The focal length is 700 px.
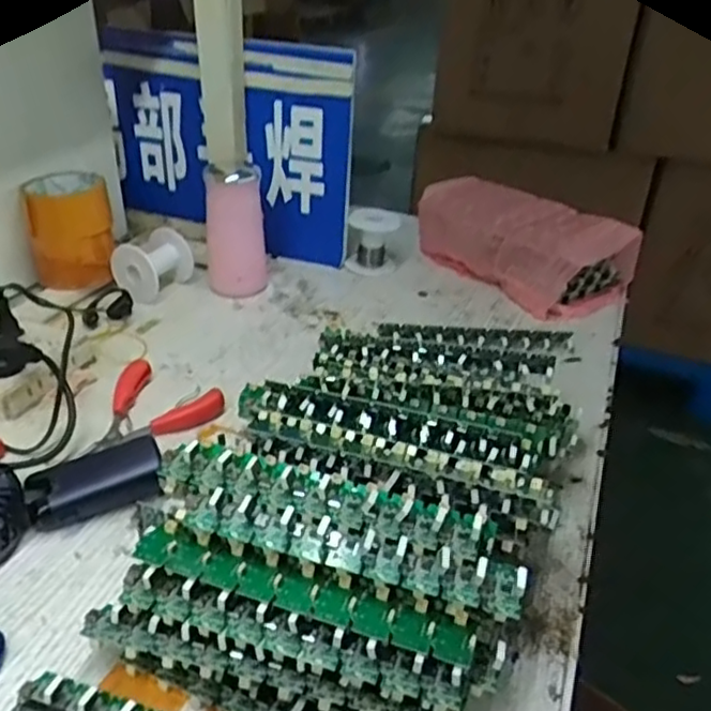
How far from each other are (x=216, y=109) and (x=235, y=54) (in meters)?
0.061

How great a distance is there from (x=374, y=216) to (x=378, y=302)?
0.110 meters

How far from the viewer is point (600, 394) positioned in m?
0.633

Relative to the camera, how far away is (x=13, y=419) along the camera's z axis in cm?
58.3

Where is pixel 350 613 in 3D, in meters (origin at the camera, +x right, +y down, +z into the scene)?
(-0.003, 0.138, 0.378)

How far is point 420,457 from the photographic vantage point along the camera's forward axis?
0.461m

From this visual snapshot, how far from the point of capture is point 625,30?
3.753 feet

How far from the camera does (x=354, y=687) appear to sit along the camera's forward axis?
0.365 metres

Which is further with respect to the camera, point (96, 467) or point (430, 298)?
point (430, 298)

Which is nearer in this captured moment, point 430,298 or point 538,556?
point 538,556

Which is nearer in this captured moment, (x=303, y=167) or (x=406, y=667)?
(x=406, y=667)

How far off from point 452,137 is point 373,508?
127.2 centimetres

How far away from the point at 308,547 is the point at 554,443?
20.9 centimetres

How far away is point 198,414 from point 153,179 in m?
0.402

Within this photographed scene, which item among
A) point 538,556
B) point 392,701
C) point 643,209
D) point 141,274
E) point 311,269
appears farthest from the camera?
point 643,209

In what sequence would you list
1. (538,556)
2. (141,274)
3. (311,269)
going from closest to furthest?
1. (538,556)
2. (141,274)
3. (311,269)

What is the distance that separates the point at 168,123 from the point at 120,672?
0.620 meters

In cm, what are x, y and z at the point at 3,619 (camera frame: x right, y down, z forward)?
(-21.4, 16.0, 42.8)

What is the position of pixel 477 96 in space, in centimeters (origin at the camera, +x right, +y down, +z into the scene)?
(24.3, -51.7, 140.9)

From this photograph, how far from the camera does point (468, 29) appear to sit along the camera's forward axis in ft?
4.408

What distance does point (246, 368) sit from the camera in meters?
0.657

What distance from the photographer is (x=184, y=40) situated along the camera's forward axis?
2.483ft

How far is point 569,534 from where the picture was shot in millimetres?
502
